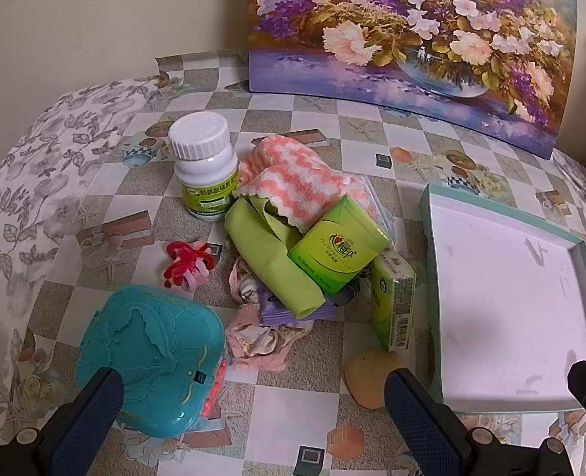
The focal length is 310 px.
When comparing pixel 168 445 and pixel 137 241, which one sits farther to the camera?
pixel 137 241

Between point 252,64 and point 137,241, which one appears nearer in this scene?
point 137,241

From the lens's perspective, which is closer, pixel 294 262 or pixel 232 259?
pixel 294 262

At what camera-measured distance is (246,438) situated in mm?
196

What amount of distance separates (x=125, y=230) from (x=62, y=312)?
113mm

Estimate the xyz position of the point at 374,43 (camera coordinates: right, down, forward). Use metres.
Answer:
(0.135, -0.304, 0.401)

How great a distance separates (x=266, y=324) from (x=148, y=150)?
11.95 inches

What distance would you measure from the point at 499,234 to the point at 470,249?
0.210 ft

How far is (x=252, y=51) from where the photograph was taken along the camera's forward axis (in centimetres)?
42.3

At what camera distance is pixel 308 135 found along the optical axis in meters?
0.401

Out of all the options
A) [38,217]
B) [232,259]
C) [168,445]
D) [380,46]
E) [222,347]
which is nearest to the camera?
[222,347]

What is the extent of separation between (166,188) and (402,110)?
0.388 metres

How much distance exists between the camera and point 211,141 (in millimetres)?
234

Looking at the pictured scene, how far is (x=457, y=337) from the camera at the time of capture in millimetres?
250

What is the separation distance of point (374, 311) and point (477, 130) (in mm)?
434

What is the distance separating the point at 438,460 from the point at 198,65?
1.966 ft

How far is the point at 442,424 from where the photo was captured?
0.069m

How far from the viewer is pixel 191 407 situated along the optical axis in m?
0.137

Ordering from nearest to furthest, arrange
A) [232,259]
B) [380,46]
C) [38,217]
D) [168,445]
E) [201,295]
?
[168,445]
[201,295]
[232,259]
[38,217]
[380,46]

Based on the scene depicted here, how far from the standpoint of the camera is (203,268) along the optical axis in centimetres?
25.8

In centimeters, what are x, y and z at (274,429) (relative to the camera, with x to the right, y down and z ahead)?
(-1.0, 14.4, 20.2)

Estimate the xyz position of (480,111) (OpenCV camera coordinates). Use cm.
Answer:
(33.2, -23.1, 43.8)

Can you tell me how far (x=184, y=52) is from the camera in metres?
0.508
